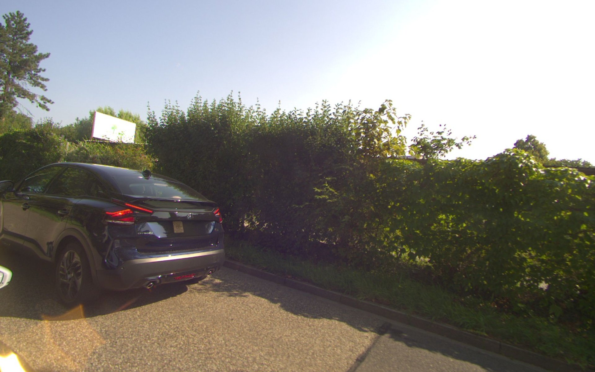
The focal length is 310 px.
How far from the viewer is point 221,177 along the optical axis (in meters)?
7.38

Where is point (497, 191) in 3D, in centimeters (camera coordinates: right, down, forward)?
(319, -4, 491)

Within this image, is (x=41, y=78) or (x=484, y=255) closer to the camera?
(x=484, y=255)

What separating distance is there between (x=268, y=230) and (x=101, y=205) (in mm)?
3922

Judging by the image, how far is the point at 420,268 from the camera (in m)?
5.68

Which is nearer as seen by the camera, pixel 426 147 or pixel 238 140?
pixel 426 147

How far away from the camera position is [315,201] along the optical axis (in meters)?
5.87

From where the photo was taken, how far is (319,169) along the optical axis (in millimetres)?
6075

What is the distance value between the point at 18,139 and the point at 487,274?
18.2 m

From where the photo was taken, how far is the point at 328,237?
232 inches

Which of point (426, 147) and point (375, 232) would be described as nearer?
point (426, 147)

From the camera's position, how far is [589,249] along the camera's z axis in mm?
4151

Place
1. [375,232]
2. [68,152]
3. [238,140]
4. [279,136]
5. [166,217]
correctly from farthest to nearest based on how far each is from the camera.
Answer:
1. [68,152]
2. [238,140]
3. [279,136]
4. [375,232]
5. [166,217]

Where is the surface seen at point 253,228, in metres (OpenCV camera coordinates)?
(-1.06, 0.75, 7.02)

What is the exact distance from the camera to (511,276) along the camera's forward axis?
14.6ft

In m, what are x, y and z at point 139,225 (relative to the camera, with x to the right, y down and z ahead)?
(-1.54, 0.29, 2.96)

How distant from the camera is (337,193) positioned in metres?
6.25

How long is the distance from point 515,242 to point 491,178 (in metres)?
0.95

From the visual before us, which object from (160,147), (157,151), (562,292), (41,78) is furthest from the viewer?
(41,78)

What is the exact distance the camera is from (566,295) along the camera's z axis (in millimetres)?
4195

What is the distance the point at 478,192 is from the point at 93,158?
36.4 feet

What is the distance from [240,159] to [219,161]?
1.77ft

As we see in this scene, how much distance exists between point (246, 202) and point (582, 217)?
5867 millimetres
